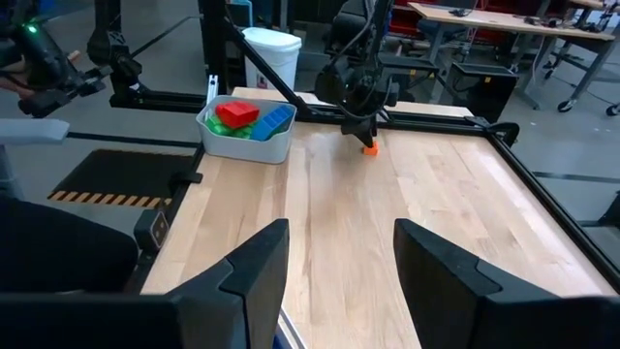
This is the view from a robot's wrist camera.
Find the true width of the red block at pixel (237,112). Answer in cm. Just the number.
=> 8.7
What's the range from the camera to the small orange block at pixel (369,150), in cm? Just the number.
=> 73.2
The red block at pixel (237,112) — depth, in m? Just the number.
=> 0.654
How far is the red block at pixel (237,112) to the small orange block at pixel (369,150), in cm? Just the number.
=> 30.7
